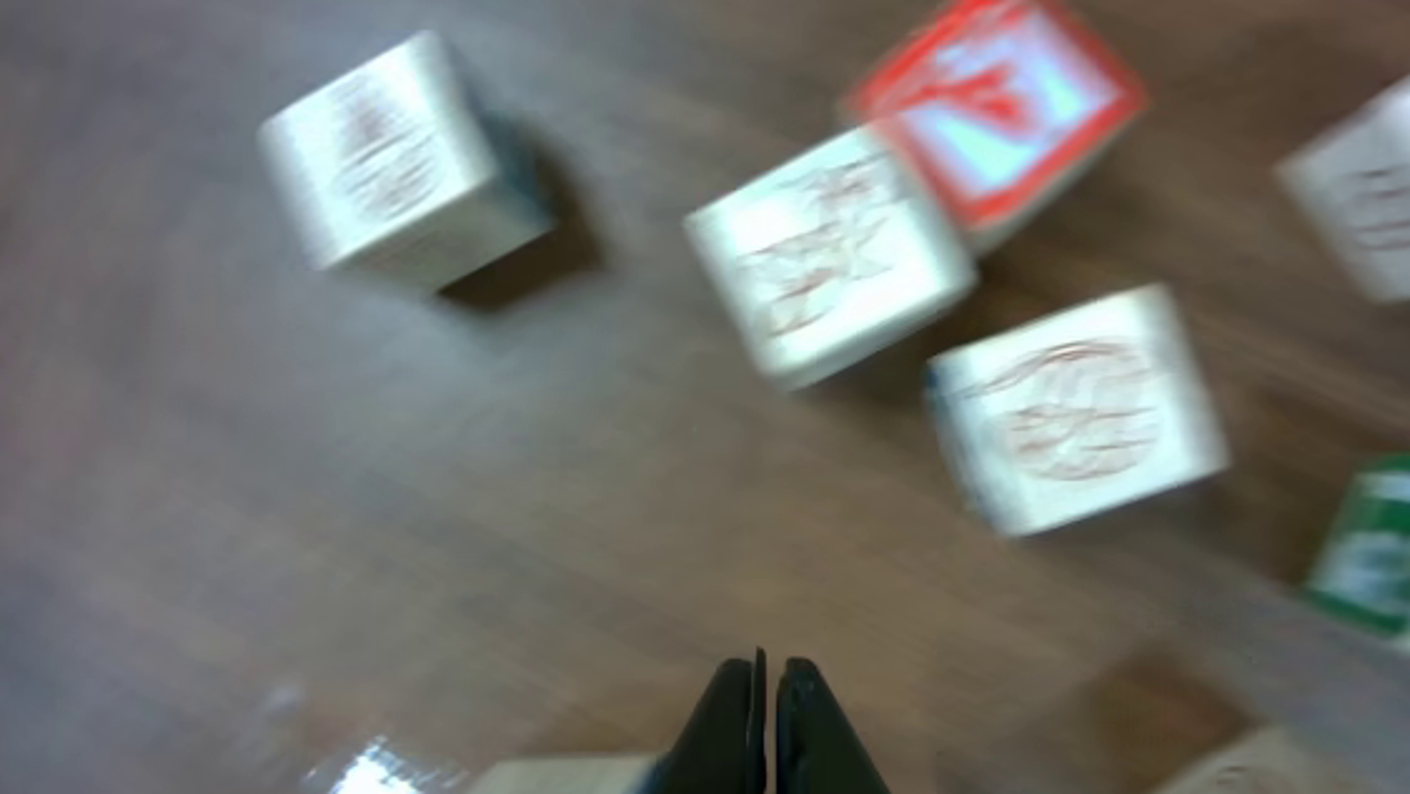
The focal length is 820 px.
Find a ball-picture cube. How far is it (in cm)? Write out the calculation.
Location: (411, 209)
Endpoints: (347, 77), (457, 276)
Size in the image = √((457 - 347)² + (276 - 77)²) = 227 px
True size ≈ 3.7 cm
Depth = focal length × true size / size in the image = 820 × 3.7 / 227 = 13.4 cm
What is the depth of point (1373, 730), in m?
0.14
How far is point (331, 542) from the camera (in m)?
0.16
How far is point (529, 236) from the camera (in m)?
0.15
